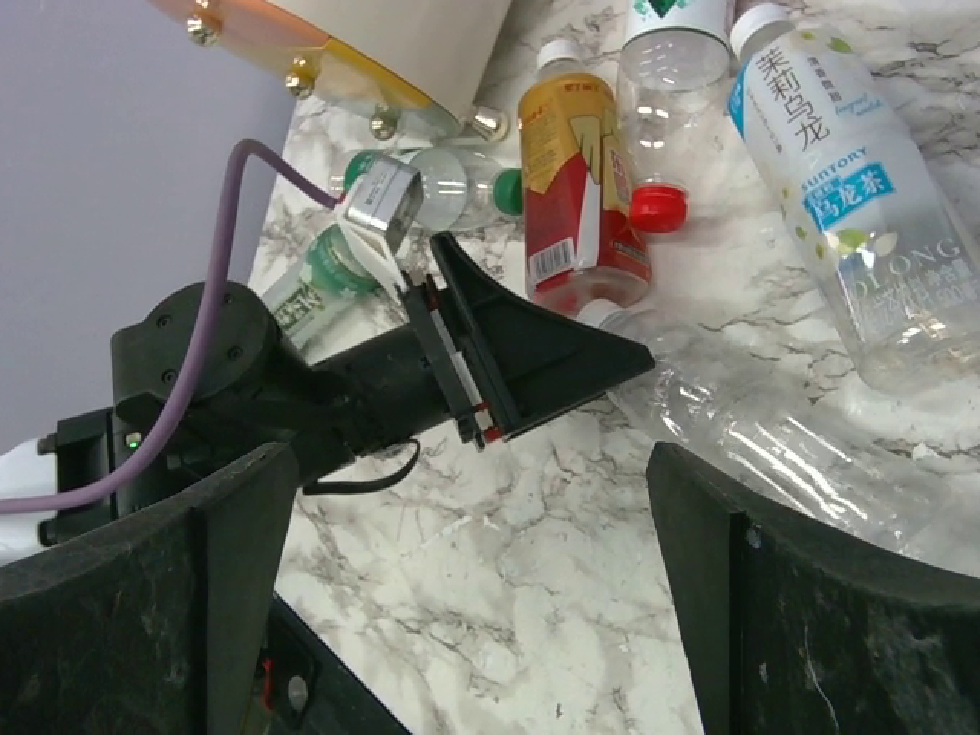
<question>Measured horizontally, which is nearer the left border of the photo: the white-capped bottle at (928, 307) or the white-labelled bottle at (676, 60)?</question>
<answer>the white-labelled bottle</answer>
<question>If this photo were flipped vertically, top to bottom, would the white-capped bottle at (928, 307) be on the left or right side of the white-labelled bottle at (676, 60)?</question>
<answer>right</answer>
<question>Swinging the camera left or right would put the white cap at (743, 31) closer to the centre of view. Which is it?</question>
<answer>right</answer>
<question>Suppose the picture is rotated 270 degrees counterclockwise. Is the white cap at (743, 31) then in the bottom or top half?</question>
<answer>bottom</answer>
